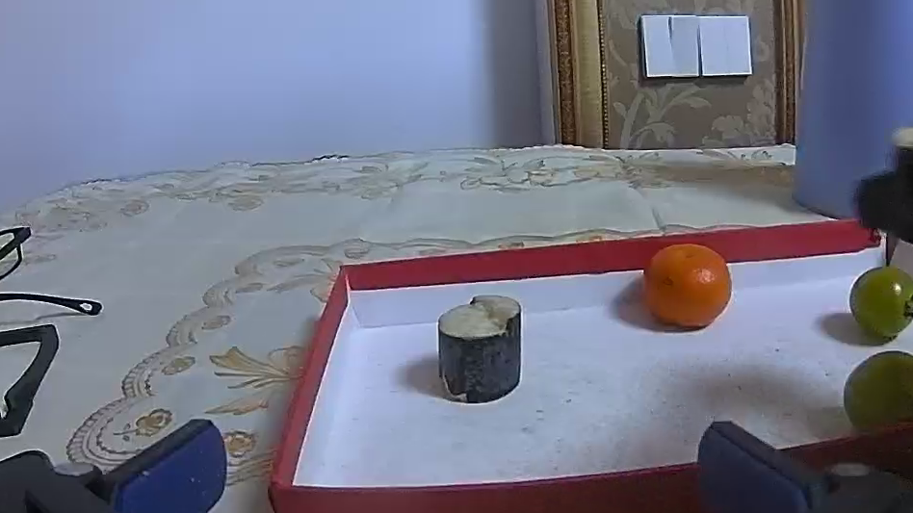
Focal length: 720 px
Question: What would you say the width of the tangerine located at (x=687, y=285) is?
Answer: 4.4 cm.

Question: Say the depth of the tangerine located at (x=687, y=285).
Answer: 32.8 cm.

